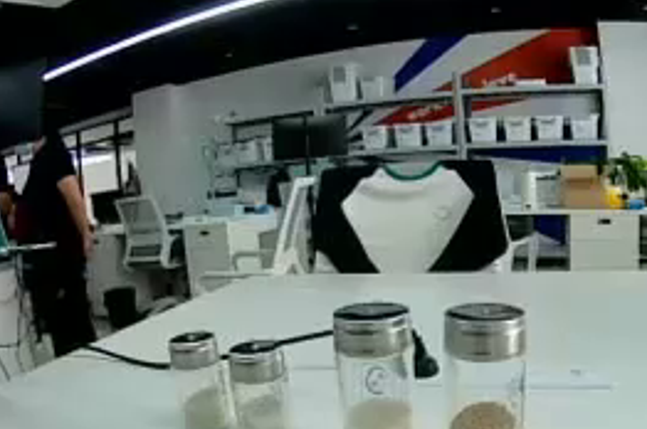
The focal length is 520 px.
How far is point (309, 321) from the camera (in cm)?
83.1
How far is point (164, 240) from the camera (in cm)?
357.7
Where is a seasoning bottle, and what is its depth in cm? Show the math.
Pixel: (485, 331)
Edge pixels: (450, 396), (524, 396)
Size in the image = 524 - 450 = 74 px
Physical size: about 5.0 cm
Depth = focal length * physical size / size in the image = 520 * 5.0 / 74 = 35.1 cm
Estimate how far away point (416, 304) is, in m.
0.898
